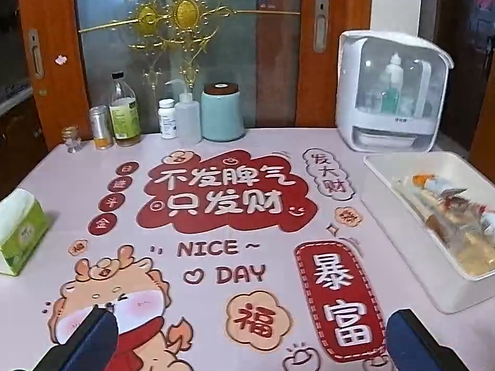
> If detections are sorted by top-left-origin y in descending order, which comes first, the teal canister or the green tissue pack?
The green tissue pack
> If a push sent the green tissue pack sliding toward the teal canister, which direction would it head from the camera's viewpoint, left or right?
Right
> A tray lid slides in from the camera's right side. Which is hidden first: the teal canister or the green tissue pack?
The teal canister
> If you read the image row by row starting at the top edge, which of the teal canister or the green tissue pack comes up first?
The teal canister
